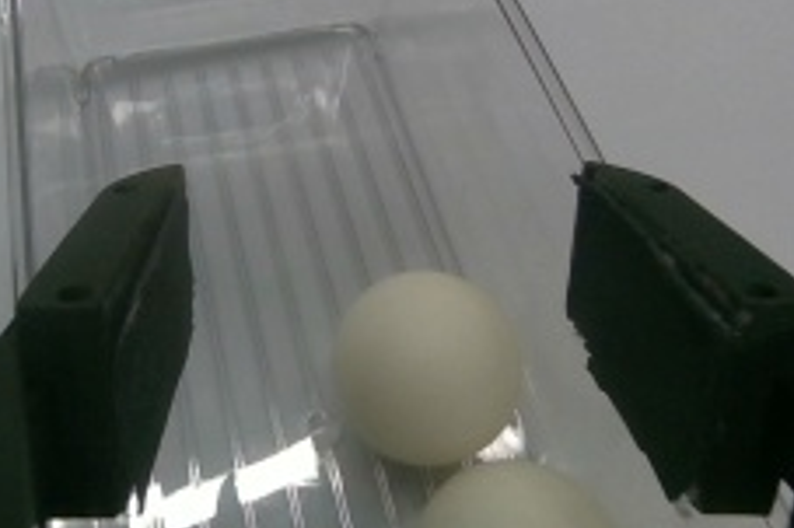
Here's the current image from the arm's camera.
> How wide should I open the fingers to get around the cream ping-pong ball at pixel x=428, y=365? (in inches) Return JSON.
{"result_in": 1.5}
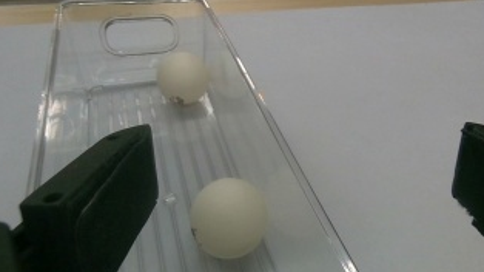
> How wide should I open the fingers to get around the white ball at pixel x=184, y=76? (in inches) Return JSON.
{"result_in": 1.5}
